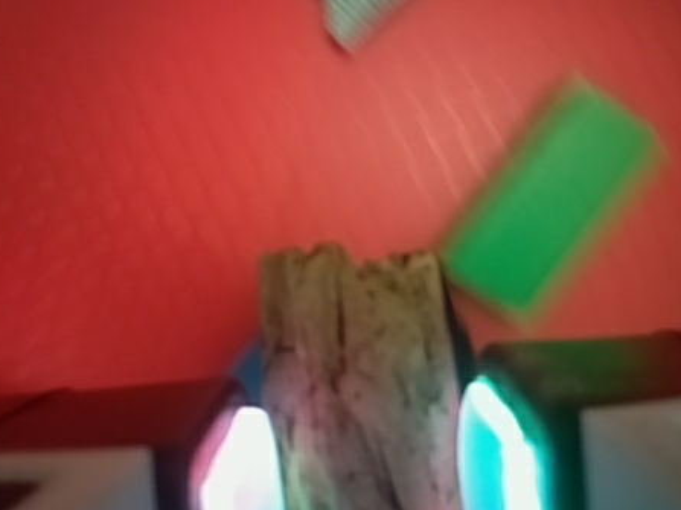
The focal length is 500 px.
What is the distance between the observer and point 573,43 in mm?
146

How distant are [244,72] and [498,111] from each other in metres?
0.08

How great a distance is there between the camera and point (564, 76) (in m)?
0.15

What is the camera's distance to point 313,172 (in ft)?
0.51

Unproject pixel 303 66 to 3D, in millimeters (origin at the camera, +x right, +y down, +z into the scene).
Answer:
(-12, -59, 154)

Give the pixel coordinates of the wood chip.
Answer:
(361, 414)

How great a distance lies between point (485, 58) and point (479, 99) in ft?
0.04

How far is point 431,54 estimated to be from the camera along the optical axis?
0.15 meters

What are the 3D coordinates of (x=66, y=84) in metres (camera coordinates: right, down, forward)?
(-0.090, -0.055, 0.162)

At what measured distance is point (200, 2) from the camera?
0.16 metres

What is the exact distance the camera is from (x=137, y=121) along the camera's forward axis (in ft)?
0.53

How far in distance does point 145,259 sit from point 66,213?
0.03 metres

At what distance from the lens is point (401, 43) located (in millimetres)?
151

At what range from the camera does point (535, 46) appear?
147mm

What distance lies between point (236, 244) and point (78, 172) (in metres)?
0.06
